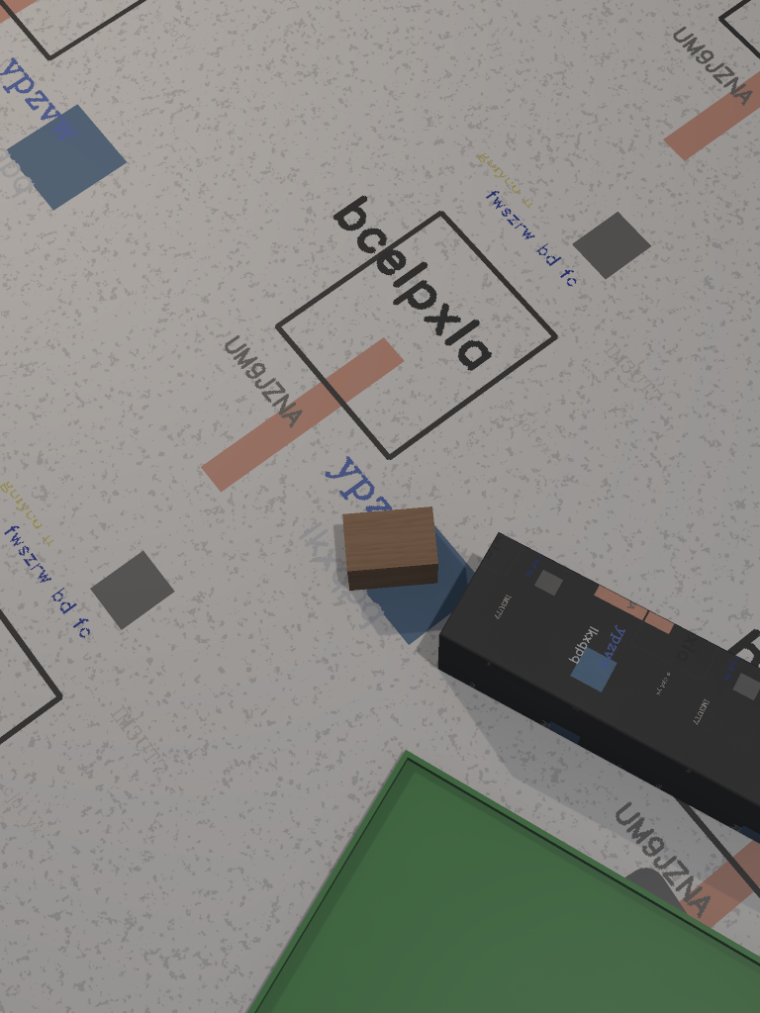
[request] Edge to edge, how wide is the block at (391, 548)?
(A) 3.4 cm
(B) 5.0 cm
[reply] B
